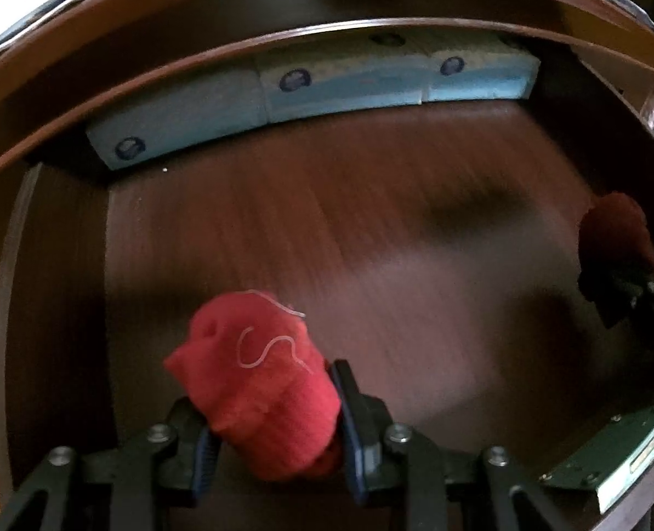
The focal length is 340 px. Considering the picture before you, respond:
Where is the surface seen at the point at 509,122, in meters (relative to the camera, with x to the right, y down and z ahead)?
(0.167, -0.128, 0.250)

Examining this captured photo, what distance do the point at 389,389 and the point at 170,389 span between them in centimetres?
11.0

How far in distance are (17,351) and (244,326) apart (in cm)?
9.8

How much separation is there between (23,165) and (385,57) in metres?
0.246

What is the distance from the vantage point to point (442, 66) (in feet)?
0.735

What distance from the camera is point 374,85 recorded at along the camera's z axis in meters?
0.231

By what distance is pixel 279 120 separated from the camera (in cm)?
24.1

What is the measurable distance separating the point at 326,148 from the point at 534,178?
16.2cm

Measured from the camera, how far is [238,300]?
9.6 cm

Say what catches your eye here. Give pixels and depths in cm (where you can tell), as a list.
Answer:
- green-labelled box (628, 460)
- open wooden drawer (343, 251): 18.8 cm
- bright red rolled underwear (259, 377): 8.2 cm

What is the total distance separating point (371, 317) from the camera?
0.170m

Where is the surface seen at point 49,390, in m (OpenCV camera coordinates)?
(-0.115, 0.052, 0.098)

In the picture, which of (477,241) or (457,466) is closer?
(457,466)

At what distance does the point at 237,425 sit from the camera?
77mm

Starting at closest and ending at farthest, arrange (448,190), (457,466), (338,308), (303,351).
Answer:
(457,466) < (303,351) < (338,308) < (448,190)

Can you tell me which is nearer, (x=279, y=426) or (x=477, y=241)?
(x=279, y=426)

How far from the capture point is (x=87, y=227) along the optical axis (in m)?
0.174

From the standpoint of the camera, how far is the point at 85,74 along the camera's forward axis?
0.324ft
